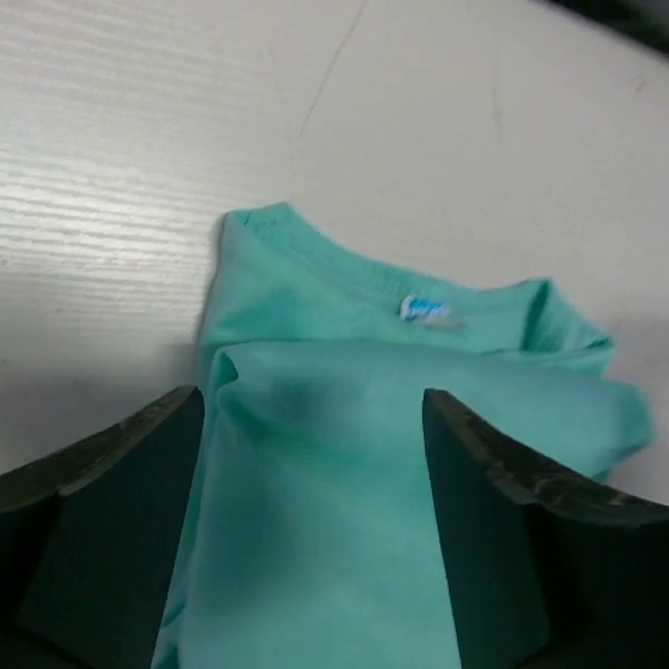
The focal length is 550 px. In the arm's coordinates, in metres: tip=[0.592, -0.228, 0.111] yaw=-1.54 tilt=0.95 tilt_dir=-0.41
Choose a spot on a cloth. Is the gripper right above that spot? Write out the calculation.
Cloth: pixel (314, 565)
Where the gripper would land: (240, 380)
Offset right in the picture ≈ 0.026 m
Offset up in the picture ≈ -0.071 m
Picture right, in the arm's axes = (cos(yaw), sin(yaw)) = (cos(-1.54), sin(-1.54)) = (0.031, -1.000)
Picture up, in the arm's axes = (-sin(yaw), cos(yaw)) = (1.000, 0.031)
Move = offset right × picture right + offset up × picture up = 0.026 × (0.031, -1.000) + (-0.071) × (1.000, 0.031) = (-0.070, -0.028) m
Target = tip + move = (0.592, -0.228) + (-0.070, -0.028) = (0.522, -0.256) m
Length of the move = √((-0.070)² + (-0.028)²) = 0.075 m
Lined up (within 0.02 m)? 0.075 ≥ 0.02, so no
